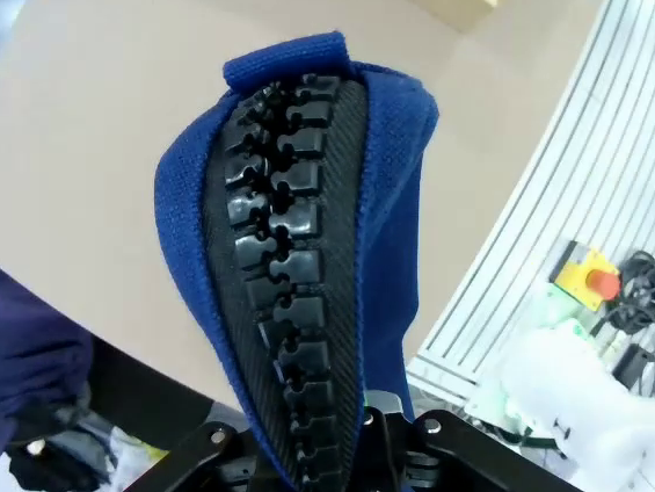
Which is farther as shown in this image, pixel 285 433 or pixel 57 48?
pixel 57 48

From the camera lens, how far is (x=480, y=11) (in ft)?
1.052

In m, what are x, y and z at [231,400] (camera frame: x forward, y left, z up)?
(0.448, 0.109, -0.176)

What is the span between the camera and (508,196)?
41.9 cm

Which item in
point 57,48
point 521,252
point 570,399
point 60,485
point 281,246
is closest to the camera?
point 281,246

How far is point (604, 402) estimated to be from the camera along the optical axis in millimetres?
382

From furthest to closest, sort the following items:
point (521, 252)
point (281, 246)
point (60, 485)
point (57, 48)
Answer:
point (60, 485) > point (521, 252) > point (57, 48) > point (281, 246)

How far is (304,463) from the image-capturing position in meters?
0.078

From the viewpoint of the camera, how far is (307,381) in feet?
0.241

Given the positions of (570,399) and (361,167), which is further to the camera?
(570,399)

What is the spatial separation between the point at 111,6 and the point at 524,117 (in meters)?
0.458

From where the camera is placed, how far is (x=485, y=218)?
16.64 inches

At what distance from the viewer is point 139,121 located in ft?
1.255

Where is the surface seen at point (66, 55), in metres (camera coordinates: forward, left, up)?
(0.361, 0.282, 0.208)

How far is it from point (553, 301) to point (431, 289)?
0.909 ft

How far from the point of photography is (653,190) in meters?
0.565

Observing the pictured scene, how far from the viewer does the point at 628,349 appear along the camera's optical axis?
580 millimetres

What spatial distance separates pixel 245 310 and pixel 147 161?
0.373 metres

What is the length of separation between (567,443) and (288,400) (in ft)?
1.683

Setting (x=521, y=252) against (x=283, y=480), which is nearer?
(x=283, y=480)

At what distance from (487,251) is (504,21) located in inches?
12.29

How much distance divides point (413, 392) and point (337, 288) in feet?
1.972

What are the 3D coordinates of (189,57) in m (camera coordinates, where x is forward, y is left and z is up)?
(0.374, 0.137, 0.187)
